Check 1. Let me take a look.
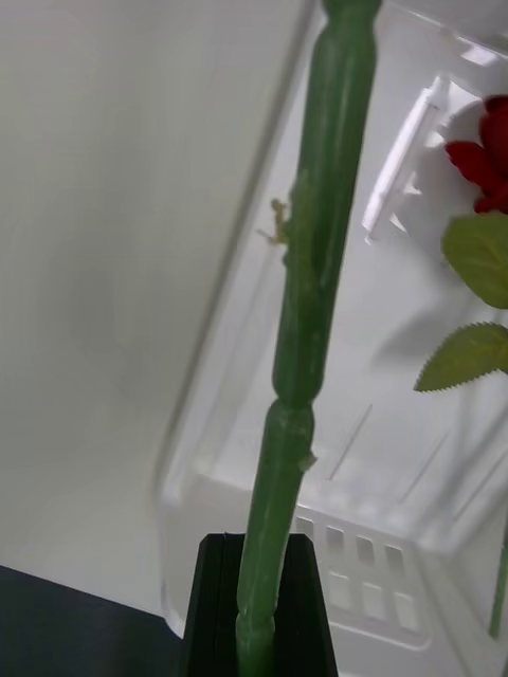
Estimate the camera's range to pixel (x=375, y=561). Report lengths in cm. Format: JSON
{"result_cm": 31.4}
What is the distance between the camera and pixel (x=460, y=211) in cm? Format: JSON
{"result_cm": 23.6}
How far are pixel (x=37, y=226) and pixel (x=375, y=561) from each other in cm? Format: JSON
{"result_cm": 34.0}
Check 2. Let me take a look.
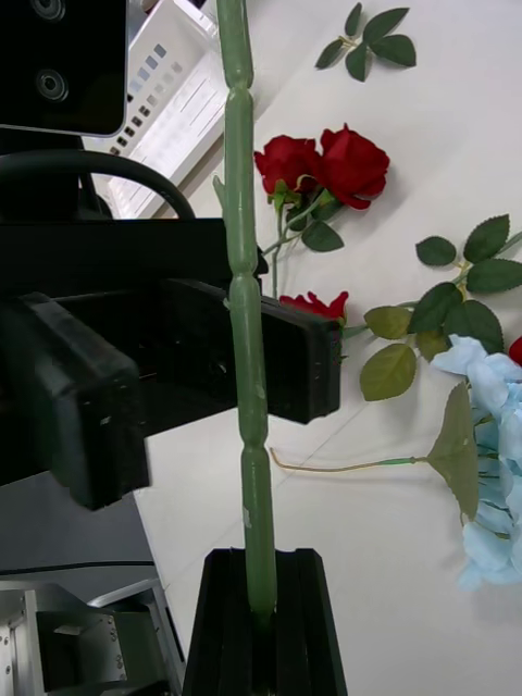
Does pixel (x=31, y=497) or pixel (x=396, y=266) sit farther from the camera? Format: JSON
{"result": "pixel (x=31, y=497)"}
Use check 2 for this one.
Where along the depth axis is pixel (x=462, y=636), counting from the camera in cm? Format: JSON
{"result_cm": 31.5}
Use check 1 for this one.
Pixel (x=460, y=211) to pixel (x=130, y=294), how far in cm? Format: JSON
{"result_cm": 21.1}
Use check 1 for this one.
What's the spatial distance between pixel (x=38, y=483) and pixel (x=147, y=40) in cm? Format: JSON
{"result_cm": 34.5}
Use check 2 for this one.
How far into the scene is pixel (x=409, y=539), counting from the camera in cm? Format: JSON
{"result_cm": 35.6}
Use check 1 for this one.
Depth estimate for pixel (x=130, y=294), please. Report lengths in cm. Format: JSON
{"result_cm": 28.3}
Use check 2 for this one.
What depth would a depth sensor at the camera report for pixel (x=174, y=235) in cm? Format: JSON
{"result_cm": 12.7}
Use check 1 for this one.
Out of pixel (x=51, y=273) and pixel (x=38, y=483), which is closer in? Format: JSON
{"result": "pixel (x=51, y=273)"}
